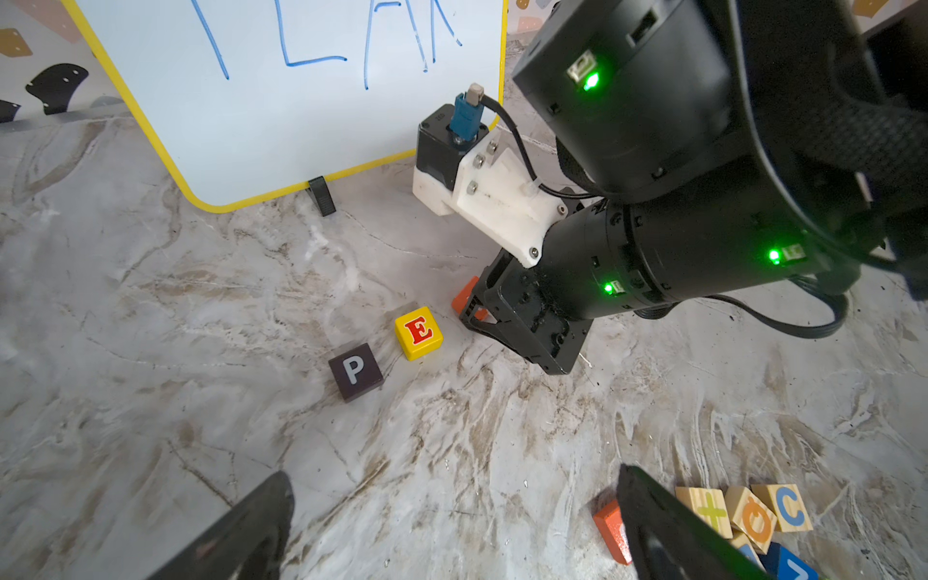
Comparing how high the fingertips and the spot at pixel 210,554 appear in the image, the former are higher.
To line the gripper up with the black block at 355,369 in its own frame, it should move 7.3 centimeters left and 5.7 centimeters down.
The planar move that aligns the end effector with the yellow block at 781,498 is 25.2 centimeters right and 15.5 centimeters down.
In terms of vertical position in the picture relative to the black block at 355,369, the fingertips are further down.
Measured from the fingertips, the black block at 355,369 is 15.5 centimeters away.
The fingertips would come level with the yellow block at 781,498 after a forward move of 9.9 centimeters.
